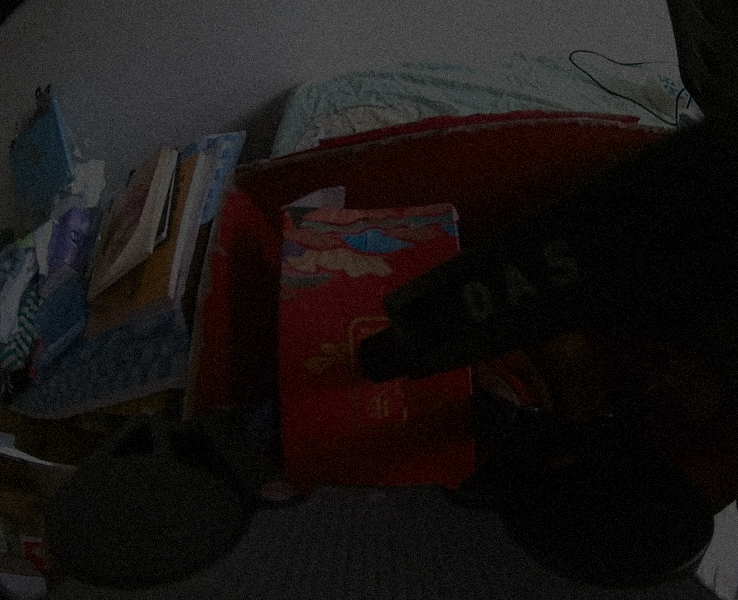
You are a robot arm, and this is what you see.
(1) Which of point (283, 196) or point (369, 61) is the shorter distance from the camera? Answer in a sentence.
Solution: Point (283, 196) sits closer.
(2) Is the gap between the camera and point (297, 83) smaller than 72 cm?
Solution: Yes
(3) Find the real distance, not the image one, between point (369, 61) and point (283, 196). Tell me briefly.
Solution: Roughly 40.7 cm.
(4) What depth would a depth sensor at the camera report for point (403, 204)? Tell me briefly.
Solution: Depth: 19.5 cm.
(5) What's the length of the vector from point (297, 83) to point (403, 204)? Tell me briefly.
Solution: Roughly 42.3 cm.
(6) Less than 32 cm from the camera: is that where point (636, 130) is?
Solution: Yes
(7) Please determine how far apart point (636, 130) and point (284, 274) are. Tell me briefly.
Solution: 20.4 cm or so.
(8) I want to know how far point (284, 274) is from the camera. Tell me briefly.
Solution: 13.0 cm or so.
